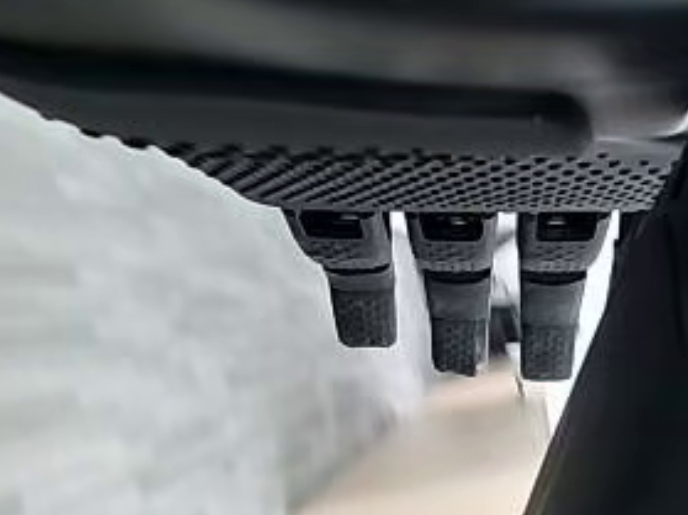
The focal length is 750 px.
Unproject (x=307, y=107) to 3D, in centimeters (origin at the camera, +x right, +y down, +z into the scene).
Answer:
(-0.2, -1.2, 6.3)

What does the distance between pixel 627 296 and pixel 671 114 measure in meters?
0.01

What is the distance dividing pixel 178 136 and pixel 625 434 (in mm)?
47

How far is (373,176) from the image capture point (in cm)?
9.7

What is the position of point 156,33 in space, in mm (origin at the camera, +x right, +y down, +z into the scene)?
(-12, -15, 60)

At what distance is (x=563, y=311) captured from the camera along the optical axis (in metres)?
0.15

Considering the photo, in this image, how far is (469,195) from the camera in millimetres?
103

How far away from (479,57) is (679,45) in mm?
14

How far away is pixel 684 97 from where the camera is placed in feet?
0.17

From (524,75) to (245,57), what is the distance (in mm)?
20

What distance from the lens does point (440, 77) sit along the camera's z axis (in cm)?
5.7

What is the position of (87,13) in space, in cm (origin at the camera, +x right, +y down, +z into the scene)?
(-1.7, -1.6, 6.0)

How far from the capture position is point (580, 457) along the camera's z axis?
0.06 m

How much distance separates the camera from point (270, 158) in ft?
0.27

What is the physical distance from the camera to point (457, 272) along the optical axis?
0.15 metres

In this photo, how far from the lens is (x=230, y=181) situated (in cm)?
10.0
